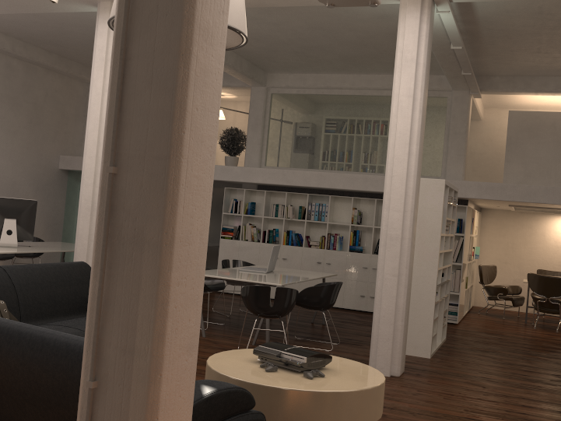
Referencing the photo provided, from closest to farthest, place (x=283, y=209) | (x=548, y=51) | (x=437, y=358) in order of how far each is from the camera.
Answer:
(x=437, y=358), (x=548, y=51), (x=283, y=209)

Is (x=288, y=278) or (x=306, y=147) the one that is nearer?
(x=288, y=278)

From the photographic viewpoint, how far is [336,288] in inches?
410

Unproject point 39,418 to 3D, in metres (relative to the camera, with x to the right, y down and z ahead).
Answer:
(-1.42, 1.23, 4.07)

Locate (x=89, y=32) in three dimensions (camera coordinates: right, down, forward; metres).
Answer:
(-3.91, -3.64, 14.01)

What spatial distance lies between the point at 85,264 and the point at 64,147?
9595 mm

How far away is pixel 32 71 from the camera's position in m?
16.2

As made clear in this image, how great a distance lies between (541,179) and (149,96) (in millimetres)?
13413

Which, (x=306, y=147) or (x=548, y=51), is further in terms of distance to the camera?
(x=306, y=147)

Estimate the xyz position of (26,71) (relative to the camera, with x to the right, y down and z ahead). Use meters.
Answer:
(-5.96, -3.25, 16.06)

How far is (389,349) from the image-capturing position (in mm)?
8912

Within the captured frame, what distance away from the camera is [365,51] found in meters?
13.7

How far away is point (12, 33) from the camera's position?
48.3ft

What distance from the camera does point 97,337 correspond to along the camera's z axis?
9.98 feet

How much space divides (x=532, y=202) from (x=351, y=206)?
12.8 ft

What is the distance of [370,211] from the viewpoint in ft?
50.7

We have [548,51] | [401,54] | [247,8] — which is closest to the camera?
[401,54]

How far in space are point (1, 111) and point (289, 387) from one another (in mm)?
12315

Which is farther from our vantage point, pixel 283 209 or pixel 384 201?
pixel 283 209

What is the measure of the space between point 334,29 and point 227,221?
5.96 m

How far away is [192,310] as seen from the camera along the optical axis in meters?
3.21

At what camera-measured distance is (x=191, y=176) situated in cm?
309

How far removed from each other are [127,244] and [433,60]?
11.9m
